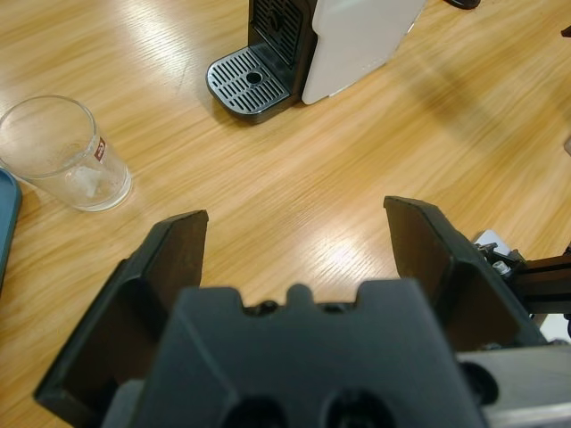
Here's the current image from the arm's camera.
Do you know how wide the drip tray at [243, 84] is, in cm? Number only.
8.2
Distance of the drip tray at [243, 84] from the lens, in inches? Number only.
12.2
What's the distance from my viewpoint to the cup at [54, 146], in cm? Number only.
25.5
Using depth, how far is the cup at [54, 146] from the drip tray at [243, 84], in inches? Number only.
8.0
